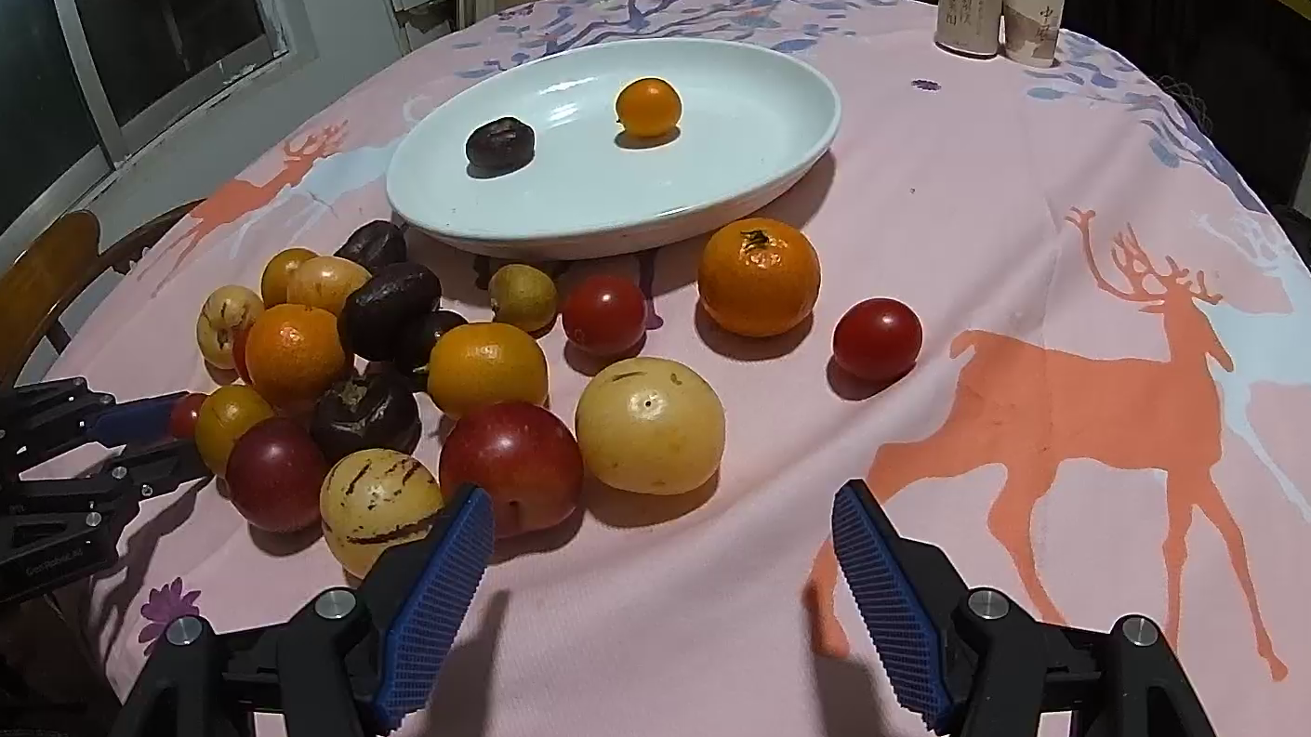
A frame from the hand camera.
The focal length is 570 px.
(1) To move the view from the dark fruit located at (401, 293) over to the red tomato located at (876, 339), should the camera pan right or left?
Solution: right
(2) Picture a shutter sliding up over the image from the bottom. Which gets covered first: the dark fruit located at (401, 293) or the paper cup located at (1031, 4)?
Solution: the dark fruit
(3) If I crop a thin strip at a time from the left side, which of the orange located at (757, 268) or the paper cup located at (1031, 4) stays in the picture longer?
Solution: the paper cup
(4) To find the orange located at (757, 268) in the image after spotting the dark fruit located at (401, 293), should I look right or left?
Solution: right
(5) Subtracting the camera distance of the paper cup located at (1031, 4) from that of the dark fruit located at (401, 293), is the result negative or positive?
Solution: negative
